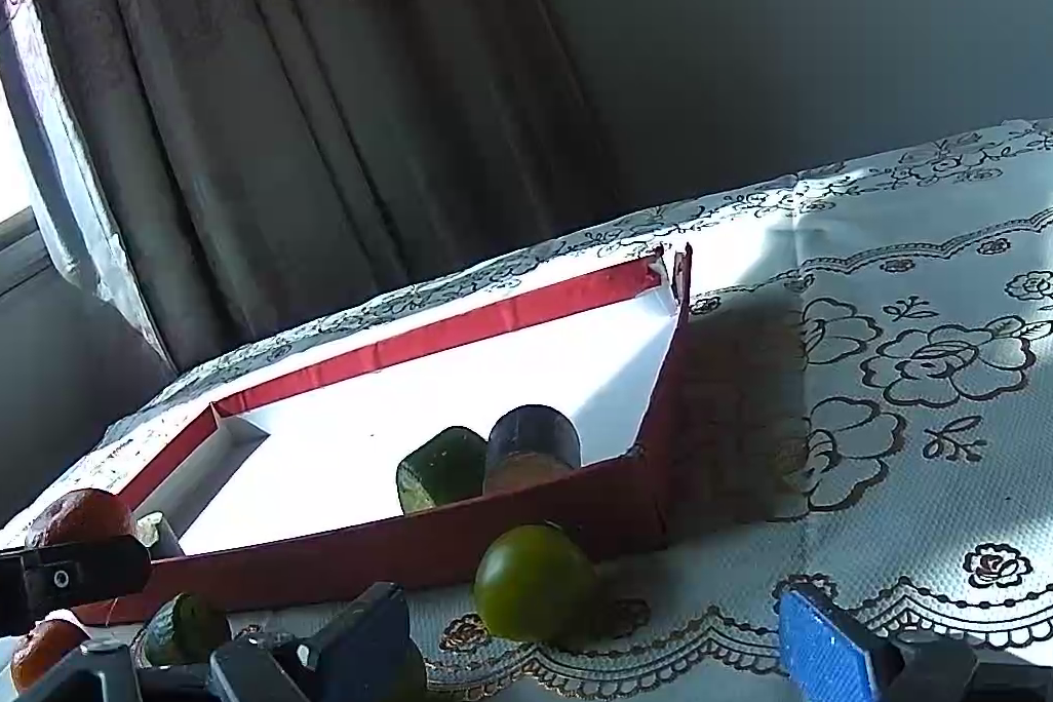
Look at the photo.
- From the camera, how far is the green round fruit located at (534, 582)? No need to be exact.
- 21cm
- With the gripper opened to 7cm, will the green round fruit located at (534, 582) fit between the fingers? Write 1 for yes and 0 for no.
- 1
